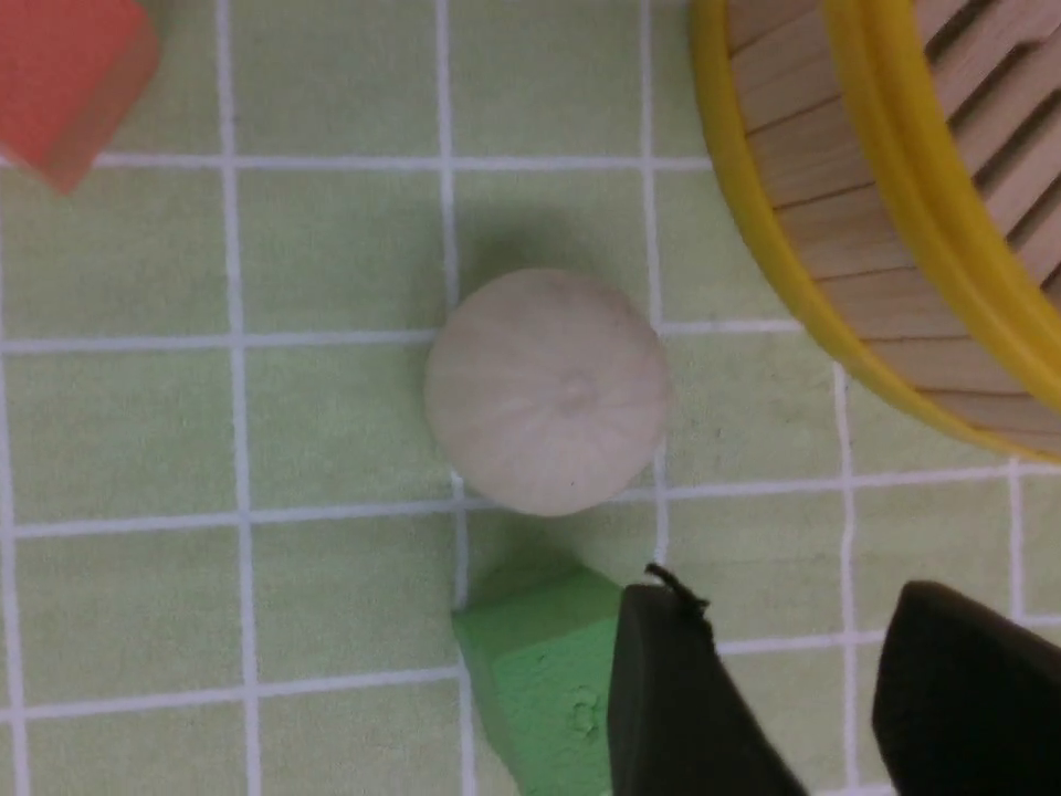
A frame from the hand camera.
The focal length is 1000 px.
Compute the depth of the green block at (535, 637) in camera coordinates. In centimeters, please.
19.8cm
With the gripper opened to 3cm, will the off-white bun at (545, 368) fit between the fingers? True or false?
false
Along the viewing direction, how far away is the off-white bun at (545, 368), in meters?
0.194m
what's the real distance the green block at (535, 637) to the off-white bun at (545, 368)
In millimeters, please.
53mm
